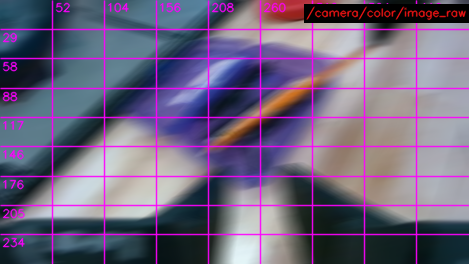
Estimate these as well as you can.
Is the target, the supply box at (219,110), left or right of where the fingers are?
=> Left.
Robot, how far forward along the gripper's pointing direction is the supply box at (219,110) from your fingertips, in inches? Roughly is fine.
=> 10 inches.
